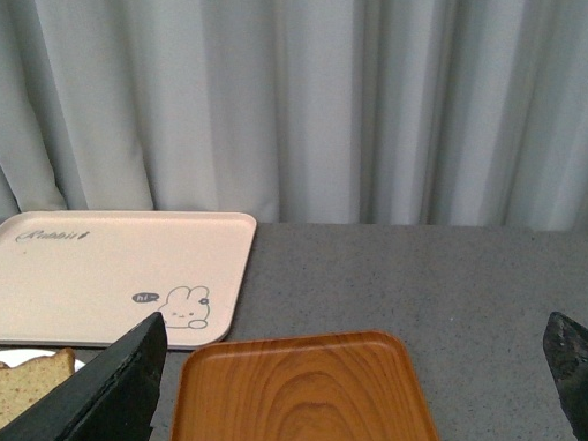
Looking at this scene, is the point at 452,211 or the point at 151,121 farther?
the point at 452,211

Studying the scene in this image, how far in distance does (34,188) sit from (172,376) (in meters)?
0.403

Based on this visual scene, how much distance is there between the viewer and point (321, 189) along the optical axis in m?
0.673

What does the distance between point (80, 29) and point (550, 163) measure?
0.644m

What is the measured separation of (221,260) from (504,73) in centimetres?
43.6

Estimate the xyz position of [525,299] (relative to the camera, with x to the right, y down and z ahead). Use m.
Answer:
(0.271, 0.093, 0.527)

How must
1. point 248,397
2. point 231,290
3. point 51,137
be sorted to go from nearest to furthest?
point 248,397
point 231,290
point 51,137

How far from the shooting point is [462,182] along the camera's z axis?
0.658 metres

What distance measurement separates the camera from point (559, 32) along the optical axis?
571 mm

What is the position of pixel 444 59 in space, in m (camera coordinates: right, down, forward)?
(0.196, -0.210, 0.590)

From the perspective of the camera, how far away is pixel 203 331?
490mm

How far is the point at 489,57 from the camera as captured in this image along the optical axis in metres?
0.575

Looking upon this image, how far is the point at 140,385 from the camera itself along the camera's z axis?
8.6 centimetres

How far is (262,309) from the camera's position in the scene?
0.522m

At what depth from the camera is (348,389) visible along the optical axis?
419 millimetres

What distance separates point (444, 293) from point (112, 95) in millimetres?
485

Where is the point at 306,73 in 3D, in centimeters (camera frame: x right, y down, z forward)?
(1.6, -19.0, 59.2)

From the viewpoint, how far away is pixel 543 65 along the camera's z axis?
594 mm

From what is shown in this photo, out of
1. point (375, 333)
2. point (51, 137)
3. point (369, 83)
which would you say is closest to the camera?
point (375, 333)

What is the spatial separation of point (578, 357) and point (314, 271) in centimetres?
50.0

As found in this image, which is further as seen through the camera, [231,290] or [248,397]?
[231,290]

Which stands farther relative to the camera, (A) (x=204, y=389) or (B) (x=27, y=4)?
(B) (x=27, y=4)

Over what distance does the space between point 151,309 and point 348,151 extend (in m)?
0.327
